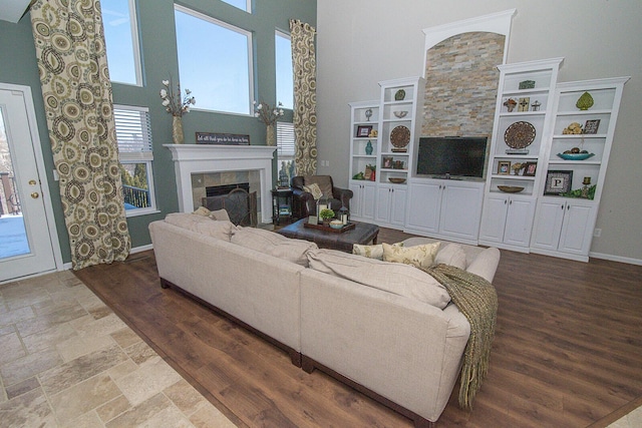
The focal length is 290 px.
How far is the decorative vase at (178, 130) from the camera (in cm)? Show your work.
Opposite edges: (176, 115), (178, 144)
Physical span ≈ 40.3 cm
Span in the image = √((178 − 176)² + (144 − 115)²) = 29 px
Depth = focal length × physical span ÷ span in the image = 290 × 40.3 ÷ 29 = 403.0 cm
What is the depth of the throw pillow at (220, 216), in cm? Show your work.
Opposite edges: (210, 213), (228, 215)
Physical span ≈ 21.2 cm
Span in the image = √((228 − 210)² + (215 − 213)²) = 18 px
Depth = focal length × physical span ÷ span in the image = 290 × 21.2 ÷ 18 = 341.6 cm
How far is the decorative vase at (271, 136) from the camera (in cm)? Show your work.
Opposite edges: (271, 124), (271, 146)
Physical span ≈ 40.1 cm
Span in the image = 146 − 124 = 22 px
Depth = focal length × physical span ÷ span in the image = 290 × 40.1 ÷ 22 = 528.6 cm
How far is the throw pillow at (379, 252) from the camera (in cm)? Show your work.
Opposite edges: (352, 247), (403, 245)
Physical span ≈ 34.4 cm
Span in the image = √((403 − 352)² + (247 − 245)²) = 51 px
Depth = focal length × physical span ÷ span in the image = 290 × 34.4 ÷ 51 = 195.6 cm
